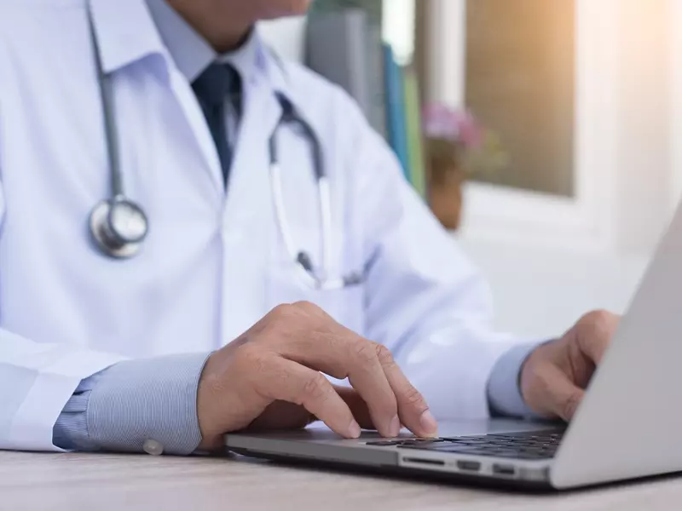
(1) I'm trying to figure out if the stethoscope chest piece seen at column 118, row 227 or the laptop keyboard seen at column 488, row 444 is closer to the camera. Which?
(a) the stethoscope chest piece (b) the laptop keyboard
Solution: (b)
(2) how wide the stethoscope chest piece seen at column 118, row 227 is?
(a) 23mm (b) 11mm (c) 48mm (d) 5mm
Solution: (c)
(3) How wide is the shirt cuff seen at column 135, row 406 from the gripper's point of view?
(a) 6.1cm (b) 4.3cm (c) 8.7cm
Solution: (a)
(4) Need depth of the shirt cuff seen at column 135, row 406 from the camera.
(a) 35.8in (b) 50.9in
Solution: (a)
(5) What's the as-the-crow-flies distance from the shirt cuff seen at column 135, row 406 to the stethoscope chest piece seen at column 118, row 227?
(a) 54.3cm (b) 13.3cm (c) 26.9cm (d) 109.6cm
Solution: (c)
